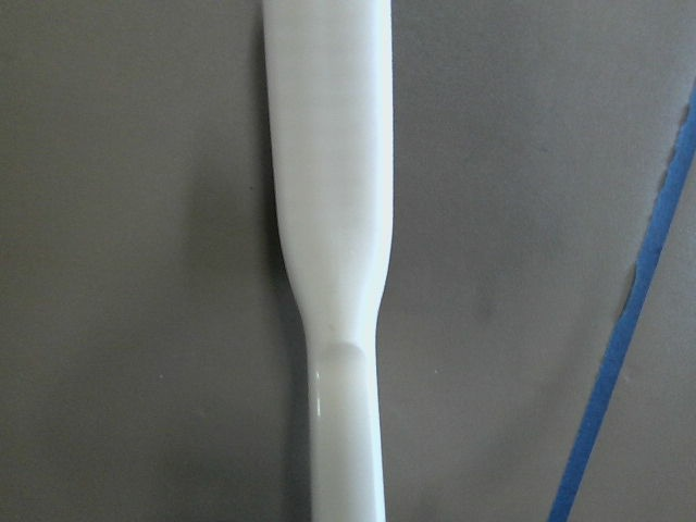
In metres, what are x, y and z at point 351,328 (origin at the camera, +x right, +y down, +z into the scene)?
(0.001, 0.024, 0.170)

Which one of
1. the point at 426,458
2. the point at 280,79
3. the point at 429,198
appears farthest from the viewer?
the point at 426,458

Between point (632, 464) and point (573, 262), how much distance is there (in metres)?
0.109

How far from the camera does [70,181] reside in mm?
214

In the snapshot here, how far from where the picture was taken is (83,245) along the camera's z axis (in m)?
0.219

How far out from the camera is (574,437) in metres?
0.244

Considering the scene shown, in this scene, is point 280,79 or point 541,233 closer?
point 280,79

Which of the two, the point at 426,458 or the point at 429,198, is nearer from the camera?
the point at 429,198

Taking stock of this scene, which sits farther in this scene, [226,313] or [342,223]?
[226,313]

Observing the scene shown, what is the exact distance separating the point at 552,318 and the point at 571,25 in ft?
0.419

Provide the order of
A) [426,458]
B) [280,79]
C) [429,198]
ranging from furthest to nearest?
[426,458]
[429,198]
[280,79]

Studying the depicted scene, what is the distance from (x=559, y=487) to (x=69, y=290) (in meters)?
0.250

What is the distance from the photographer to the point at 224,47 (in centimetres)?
20.7

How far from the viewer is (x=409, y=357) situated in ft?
0.768

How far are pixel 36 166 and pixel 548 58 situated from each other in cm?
22.2

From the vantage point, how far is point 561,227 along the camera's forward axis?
0.226 meters

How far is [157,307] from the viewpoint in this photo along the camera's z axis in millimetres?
225

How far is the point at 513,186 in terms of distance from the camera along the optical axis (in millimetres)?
222

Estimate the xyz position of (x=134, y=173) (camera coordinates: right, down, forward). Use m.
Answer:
(-0.092, -0.037, 0.215)

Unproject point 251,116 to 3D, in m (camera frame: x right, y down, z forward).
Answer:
(-0.041, -0.060, 0.213)

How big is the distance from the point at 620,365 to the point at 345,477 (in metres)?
0.152

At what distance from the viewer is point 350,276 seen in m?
0.169

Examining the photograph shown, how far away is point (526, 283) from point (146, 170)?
176mm
